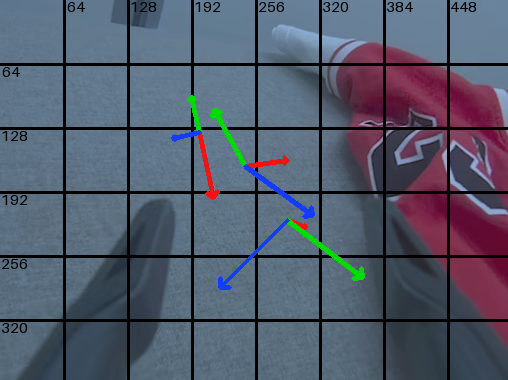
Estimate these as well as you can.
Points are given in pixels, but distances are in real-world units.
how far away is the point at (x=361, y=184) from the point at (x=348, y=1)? roughly 0.595 meters
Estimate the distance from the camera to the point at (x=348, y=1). roughly 0.777 meters
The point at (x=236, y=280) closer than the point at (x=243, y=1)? yes
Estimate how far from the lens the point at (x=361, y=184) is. roughly 0.278 meters
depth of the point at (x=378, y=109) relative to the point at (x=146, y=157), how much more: roughly 0.085 meters
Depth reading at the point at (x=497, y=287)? roughly 0.205 meters
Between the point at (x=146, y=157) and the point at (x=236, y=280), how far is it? roughly 0.080 meters
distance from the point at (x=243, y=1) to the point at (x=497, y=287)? roughly 0.622 meters
